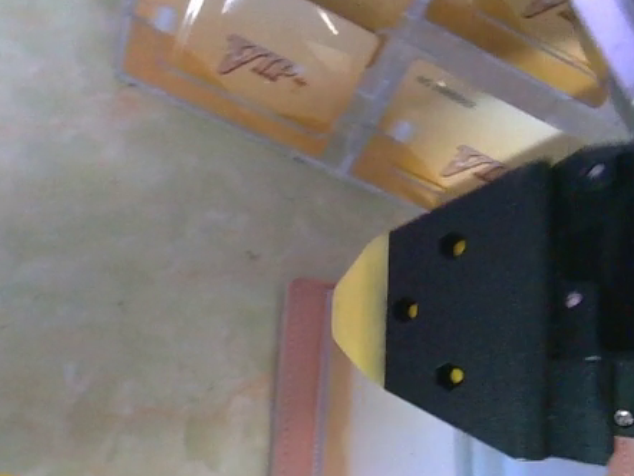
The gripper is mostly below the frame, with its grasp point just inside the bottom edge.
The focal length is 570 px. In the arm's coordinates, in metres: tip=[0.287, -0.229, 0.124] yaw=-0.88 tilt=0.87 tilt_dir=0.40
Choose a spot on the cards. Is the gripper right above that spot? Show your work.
Cards: at (250, 43)
Going straight down, the gripper lands at: (198, 471)
Gap right in the image ~ 0.003 m
Gap up in the image ~ 0.152 m
Image right, in the arm's axes = (cos(yaw), sin(yaw)) = (cos(-0.88), sin(-0.88)) = (0.637, -0.771)
Image up, in the arm's axes = (-sin(yaw), cos(yaw)) = (0.771, 0.637)
Move = gap right * image right + gap up * image up = 0.003 * (0.637, -0.771) + 0.152 * (0.771, 0.637) = (0.119, 0.095) m
Goal = tip + move = (0.287, -0.229) + (0.119, 0.095) = (0.406, -0.134) m
Distance to move = sqrt(0.119**2 + 0.095**2) = 0.152 m
Lined up (within 0.02 m)? 0.152 >= 0.02, so no
